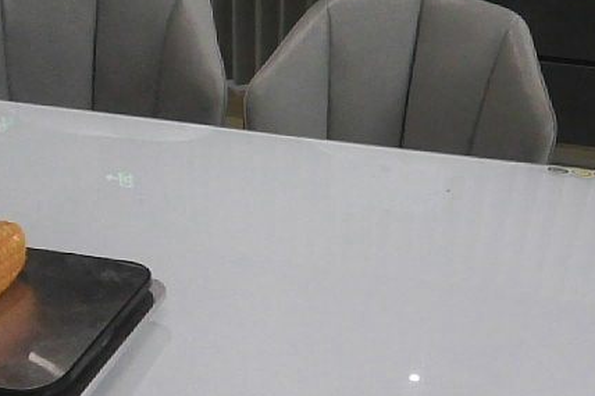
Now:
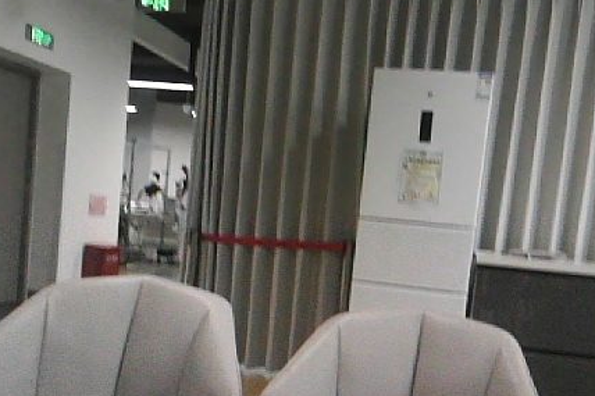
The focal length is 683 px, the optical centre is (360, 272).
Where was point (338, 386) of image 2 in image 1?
[330, 79]
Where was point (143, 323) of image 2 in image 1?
[111, 6]
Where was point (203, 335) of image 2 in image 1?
[179, 18]
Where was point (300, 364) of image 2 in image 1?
[289, 53]
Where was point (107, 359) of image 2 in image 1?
[78, 48]
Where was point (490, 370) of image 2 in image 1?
[494, 56]
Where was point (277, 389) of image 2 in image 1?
[265, 79]
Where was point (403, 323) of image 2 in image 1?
[402, 4]
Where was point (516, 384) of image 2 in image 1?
[522, 70]
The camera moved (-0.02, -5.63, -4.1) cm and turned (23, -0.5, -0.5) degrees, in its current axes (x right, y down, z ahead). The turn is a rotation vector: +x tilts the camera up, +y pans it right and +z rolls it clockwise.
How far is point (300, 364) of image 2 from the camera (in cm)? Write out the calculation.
Same point in image 1: (289, 53)
Lens distortion: small
Without the rotation = (289, 53) rotated by (-23, 0.5, 0.5) degrees = (299, 334)
Shift in y = 334 - 364 = -30 px
Pixels from centre = 334 - 272 = 62 px
Depth = (focal length · move down - pixels from centre · move ahead) / shift = (683 · (-5.63) - 62 · (-4.1)) / (-30) = (-3845.29 - (-254.2)) / (-30) = -3591.09 / (-30) = 119.7 cm
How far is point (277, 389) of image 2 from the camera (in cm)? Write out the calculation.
Same point in image 1: (265, 79)
Lens distortion: small
Without the rotation = (265, 79) rotated by (-23, 0.5, 0.5) degrees = (274, 358)
Shift in y = 358 - 389 = -31 px
Pixels from centre = 358 - 272 = 86 px
Depth = (focal length · move down - pixels from centre · move ahead) / shift = (683 · (-5.63) - 86 · (-4.1)) / (-31) = (-3845.29 - (-352.6)) / (-31) = -3492.69 / (-31) = 112.7 cm
